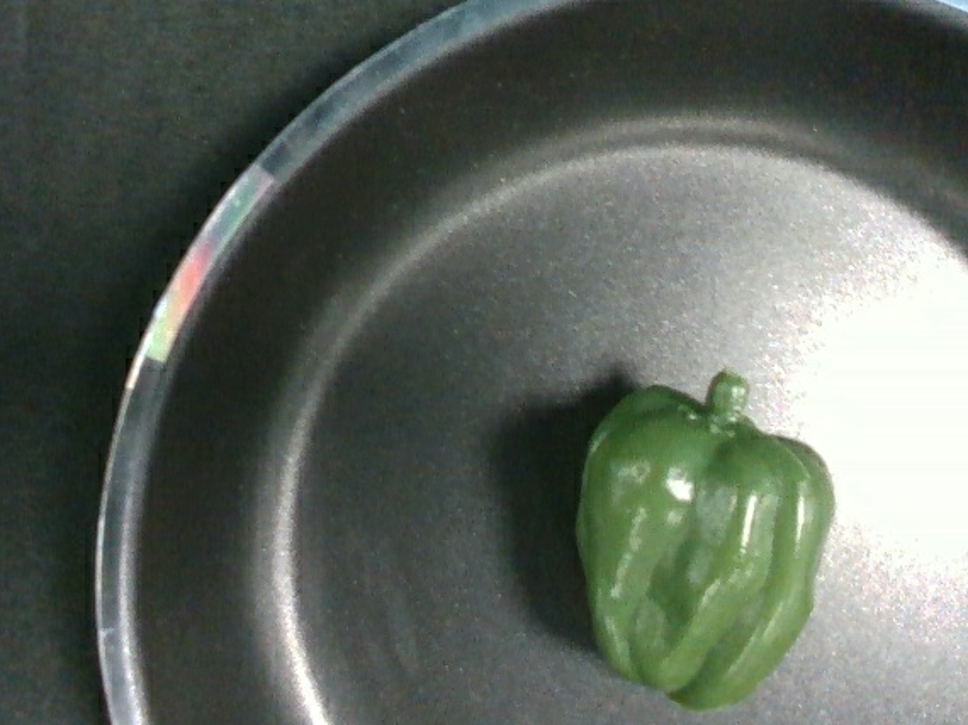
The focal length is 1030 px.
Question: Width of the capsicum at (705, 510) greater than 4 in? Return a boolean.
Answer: False

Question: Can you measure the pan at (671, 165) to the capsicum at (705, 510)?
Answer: 3 in.

